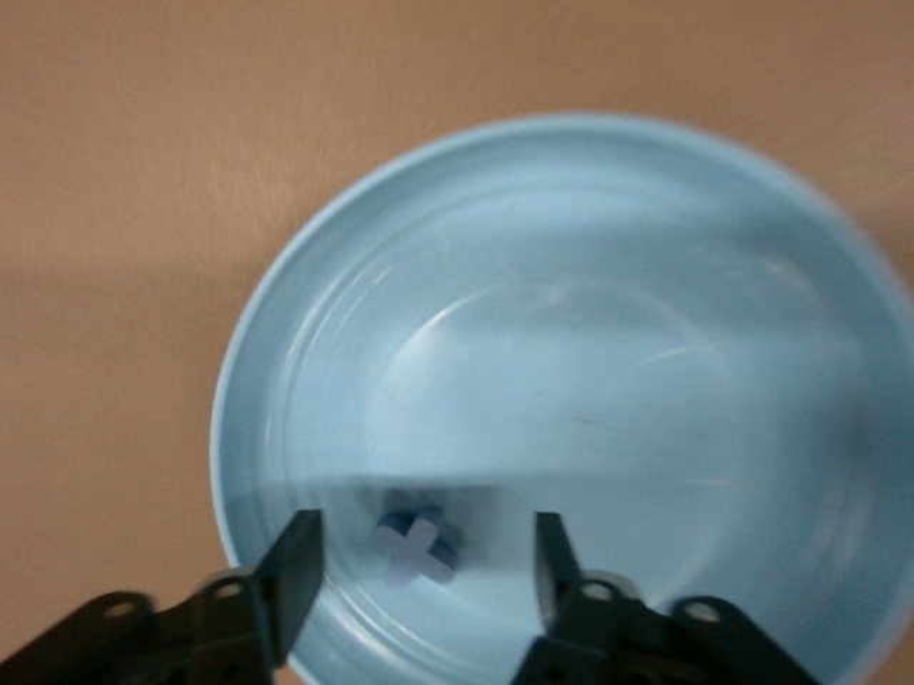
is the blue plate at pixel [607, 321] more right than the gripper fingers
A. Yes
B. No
A
